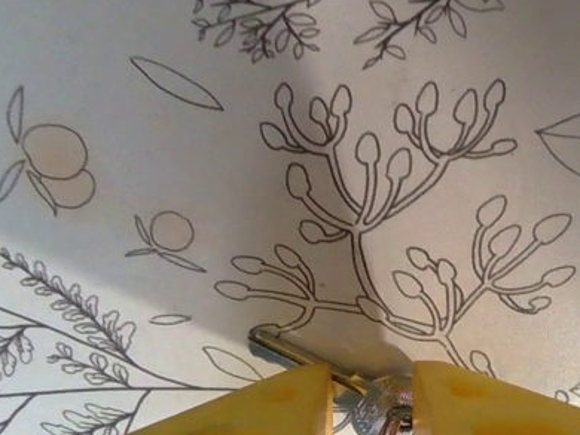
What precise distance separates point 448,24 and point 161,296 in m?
0.061

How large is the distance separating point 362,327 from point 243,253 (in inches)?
0.89

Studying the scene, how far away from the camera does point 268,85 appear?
0.266 feet

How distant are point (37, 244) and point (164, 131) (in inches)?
1.12

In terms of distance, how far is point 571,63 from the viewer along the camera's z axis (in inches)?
2.90

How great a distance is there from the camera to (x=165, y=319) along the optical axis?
0.325 feet

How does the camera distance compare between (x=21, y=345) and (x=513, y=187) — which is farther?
(x=21, y=345)

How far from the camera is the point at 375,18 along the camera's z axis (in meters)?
0.075

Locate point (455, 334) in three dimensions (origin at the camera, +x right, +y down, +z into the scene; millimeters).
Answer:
(27, 19, 93)

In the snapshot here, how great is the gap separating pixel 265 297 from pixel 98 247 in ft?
0.088

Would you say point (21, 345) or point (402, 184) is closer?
point (402, 184)

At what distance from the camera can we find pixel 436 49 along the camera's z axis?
2.98 inches

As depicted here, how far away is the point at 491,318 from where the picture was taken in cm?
9.1

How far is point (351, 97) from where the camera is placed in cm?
8.0

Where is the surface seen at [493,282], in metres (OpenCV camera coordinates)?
(0.032, 0.010, 0.088)

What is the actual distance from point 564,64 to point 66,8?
68mm

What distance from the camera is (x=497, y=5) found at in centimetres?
7.2

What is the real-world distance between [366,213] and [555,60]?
0.035m

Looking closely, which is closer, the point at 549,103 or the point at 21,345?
the point at 549,103

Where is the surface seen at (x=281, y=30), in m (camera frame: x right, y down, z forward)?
(-0.001, -0.025, 0.078)

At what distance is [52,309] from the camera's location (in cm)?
10.1
